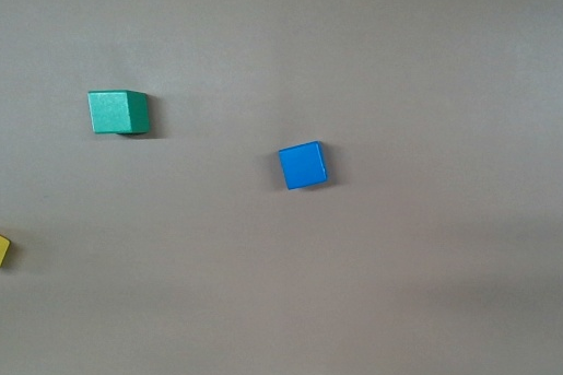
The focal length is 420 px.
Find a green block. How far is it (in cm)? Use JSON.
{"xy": [118, 112], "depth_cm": 50.2}
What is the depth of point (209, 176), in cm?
56.7
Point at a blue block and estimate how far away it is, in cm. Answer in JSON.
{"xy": [303, 161], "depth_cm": 51.1}
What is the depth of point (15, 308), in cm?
63.0
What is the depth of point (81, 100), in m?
0.55
